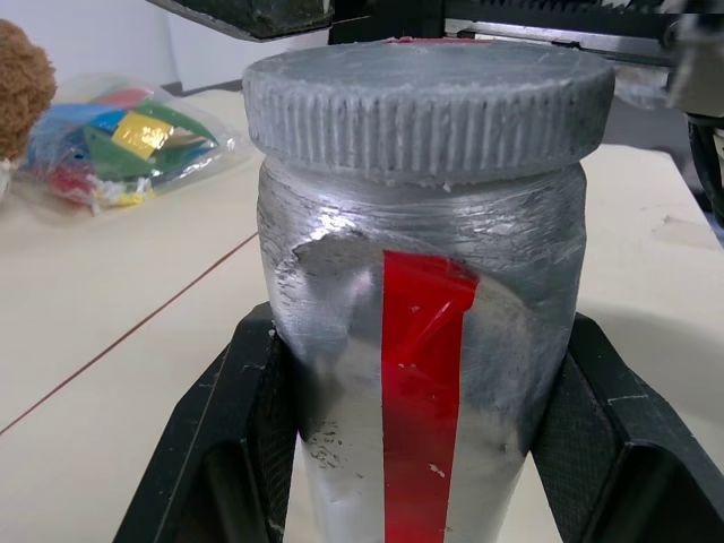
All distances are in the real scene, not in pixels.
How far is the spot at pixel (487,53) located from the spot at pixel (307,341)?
5.1 cm

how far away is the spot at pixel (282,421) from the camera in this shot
7.3 cm

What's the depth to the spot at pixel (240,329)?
7.4 cm

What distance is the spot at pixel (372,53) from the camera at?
6.9 cm

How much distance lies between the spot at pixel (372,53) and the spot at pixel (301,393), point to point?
5.5 cm

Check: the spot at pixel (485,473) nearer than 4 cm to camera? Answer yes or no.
no

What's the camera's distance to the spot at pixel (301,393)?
7.3 cm

